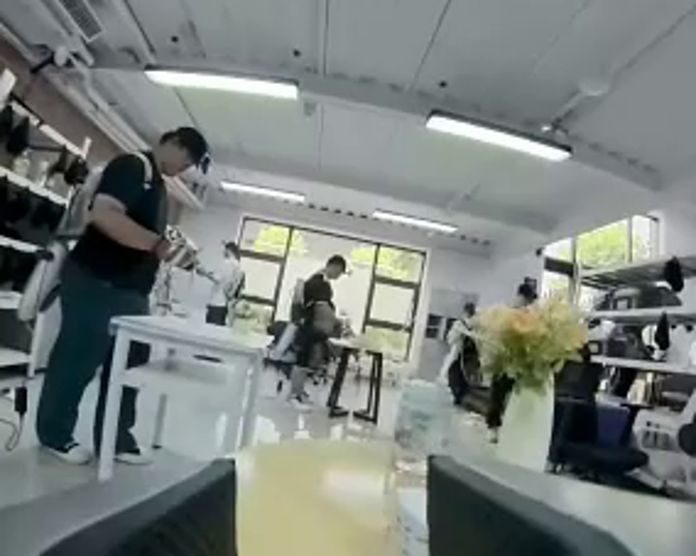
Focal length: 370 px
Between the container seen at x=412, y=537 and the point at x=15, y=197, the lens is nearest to the container seen at x=412, y=537.
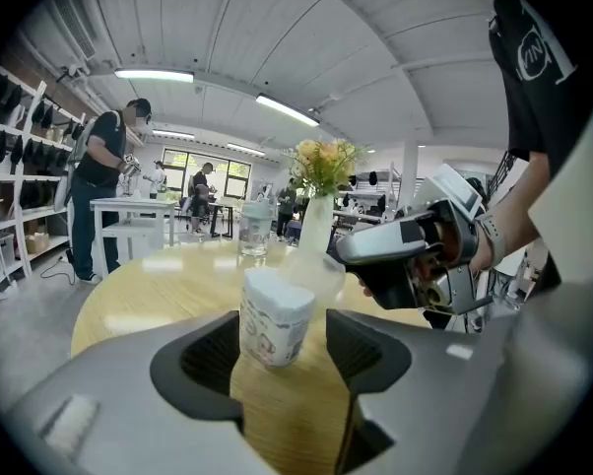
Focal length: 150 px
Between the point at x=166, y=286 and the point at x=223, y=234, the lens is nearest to the point at x=166, y=286.
